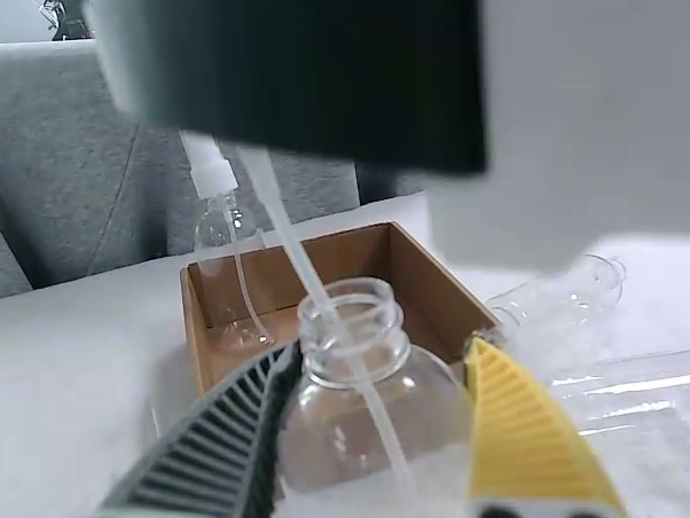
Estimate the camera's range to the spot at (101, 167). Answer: about 43.6 centimeters
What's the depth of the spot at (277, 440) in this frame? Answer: about 10.0 centimeters
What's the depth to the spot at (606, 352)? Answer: about 32.7 centimeters
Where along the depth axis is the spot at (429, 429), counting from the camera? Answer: about 9.9 centimeters
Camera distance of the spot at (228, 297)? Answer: about 39.3 centimeters
